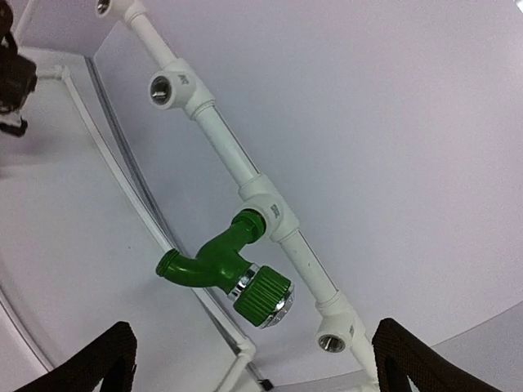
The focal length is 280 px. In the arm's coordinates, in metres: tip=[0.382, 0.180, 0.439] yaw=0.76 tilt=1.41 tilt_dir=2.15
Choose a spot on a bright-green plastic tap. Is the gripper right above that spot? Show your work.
Bright-green plastic tap: pixel (260, 291)
Where the gripper would land: (42, 374)
Gap right in the image ~ 0.042 m
Gap up in the image ~ 0.053 m
Image right, in the arm's axes = (cos(yaw), sin(yaw)) = (cos(0.76), sin(0.76)) = (0.725, 0.689)
Image up, in the arm's axes = (-sin(yaw), cos(yaw)) = (-0.689, 0.725)
Move = gap right * image right + gap up * image up = 0.042 * (0.725, 0.689) + 0.053 * (-0.689, 0.725) = (-0.006, 0.067) m
New position = tip + move = (0.382, 0.180) + (-0.006, 0.067) = (0.376, 0.247) m
Distance to move = sqrt((-0.006)**2 + 0.067**2) = 0.067 m
Lined up (within 0.02 m)? 0.067 >= 0.02, so no
